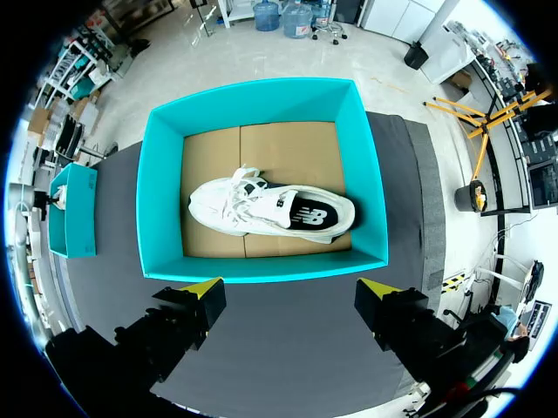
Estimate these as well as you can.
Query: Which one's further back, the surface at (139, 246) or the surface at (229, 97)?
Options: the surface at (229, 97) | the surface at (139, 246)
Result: the surface at (229, 97)
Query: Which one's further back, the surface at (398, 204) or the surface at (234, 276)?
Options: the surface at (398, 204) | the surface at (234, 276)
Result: the surface at (398, 204)
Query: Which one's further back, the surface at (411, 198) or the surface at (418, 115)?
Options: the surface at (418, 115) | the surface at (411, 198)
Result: the surface at (418, 115)
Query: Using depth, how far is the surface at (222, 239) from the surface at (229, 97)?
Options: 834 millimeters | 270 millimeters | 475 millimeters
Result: 270 millimeters
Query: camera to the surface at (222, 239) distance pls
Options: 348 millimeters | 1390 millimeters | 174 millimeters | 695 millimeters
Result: 348 millimeters
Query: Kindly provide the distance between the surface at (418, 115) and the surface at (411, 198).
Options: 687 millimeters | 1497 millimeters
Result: 1497 millimeters
